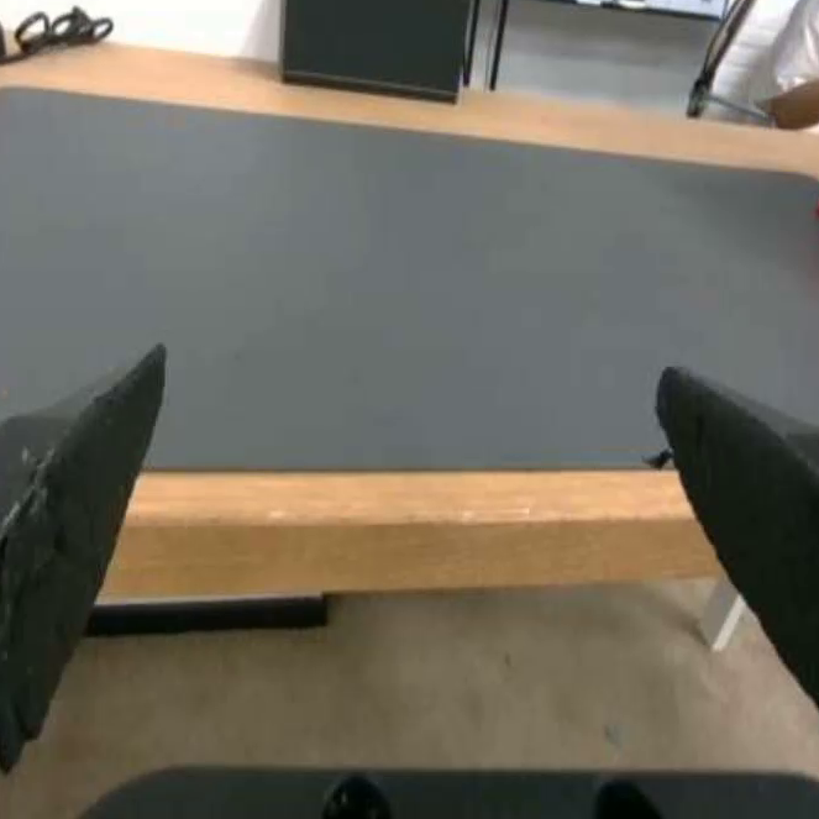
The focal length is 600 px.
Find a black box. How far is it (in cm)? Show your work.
Position in the image: (369, 29)
Opposite edges: (282, 17), (464, 39)
Apparent span = sqrt((464 - 282)**2 + (39 - 17)**2) = 183 px
Actual span ~ 19.7 cm
Distance = focal length * actual span / apparent span = 600 * 19.7 / 183 = 64.6 cm
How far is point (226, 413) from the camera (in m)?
0.218
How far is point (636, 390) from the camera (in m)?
0.261
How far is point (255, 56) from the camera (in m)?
0.749
